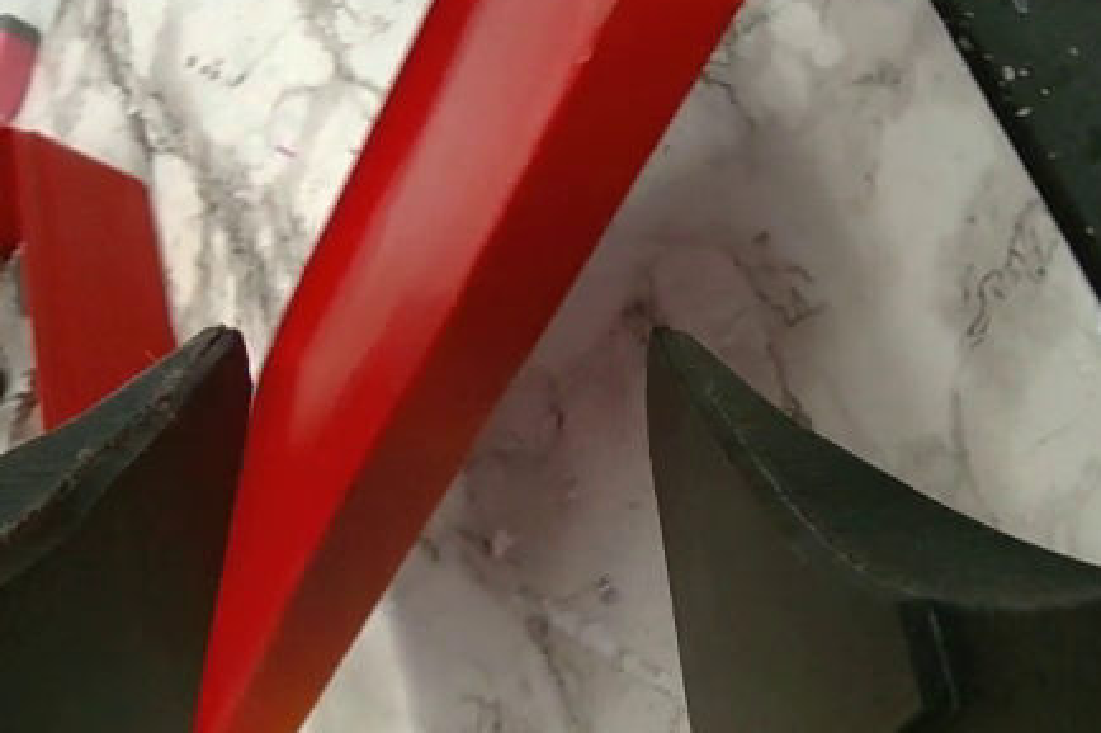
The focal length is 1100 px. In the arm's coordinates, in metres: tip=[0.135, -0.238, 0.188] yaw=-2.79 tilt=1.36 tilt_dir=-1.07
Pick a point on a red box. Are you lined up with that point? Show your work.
Red box: pixel (26, 194)
Going straight down, the gripper lands at: (839, 530)
Gap right in the image: about -0.262 m
Gap up in the image: about 0.136 m
Image right, in the arm's axes = (cos(yaw), sin(yaw)) = (cos(-2.79), sin(-2.79)) = (-0.939, -0.344)
Image up, in the arm's axes = (-sin(yaw), cos(yaw)) = (0.344, -0.939)
Move = gap right * image right + gap up * image up = -0.262 * (-0.939, -0.344) + 0.136 * (0.344, -0.939) = (0.293, -0.038) m
New position = tip + move = (0.135, -0.238) + (0.293, -0.038) = (0.428, -0.276) m
Length of the move = sqrt(0.293^2 + (-0.038)^2) = 0.295 m
Lined up (within 0.02 m)? 0.295 >= 0.02, so no
